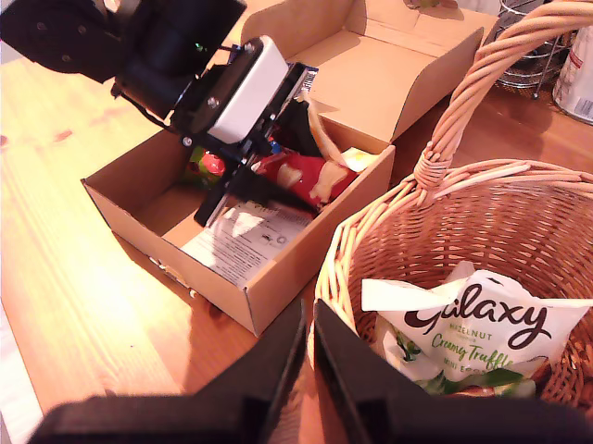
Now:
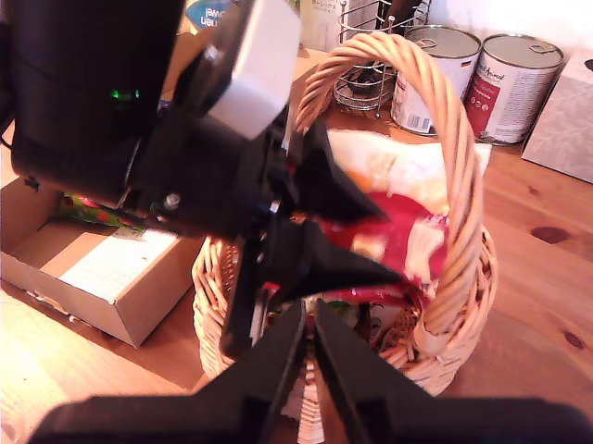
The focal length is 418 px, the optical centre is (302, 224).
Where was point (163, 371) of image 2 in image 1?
hidden
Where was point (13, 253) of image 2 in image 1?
[136, 216]
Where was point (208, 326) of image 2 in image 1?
hidden
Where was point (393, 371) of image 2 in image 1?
on the gripper
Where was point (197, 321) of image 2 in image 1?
hidden
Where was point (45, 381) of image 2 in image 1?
[152, 352]
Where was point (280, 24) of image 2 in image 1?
out of view
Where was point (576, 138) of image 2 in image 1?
out of view
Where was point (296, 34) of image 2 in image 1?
out of view
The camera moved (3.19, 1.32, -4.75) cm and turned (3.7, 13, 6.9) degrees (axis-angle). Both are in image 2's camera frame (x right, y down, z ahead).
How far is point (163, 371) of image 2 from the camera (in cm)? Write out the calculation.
Same point in image 1: hidden, so can't triangulate
Depth: about 35.4 cm
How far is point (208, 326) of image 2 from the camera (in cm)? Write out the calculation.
Same point in image 1: hidden, so can't triangulate
Depth: about 26.2 cm
